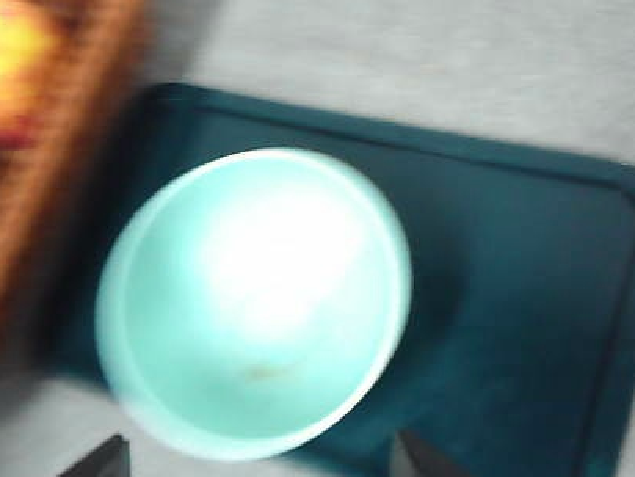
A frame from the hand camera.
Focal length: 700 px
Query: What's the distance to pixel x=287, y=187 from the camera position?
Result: 30.0 centimetres
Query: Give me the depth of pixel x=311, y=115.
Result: 35.4 centimetres
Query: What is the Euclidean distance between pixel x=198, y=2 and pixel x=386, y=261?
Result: 21.4 centimetres
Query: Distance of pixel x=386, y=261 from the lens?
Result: 26.7 centimetres
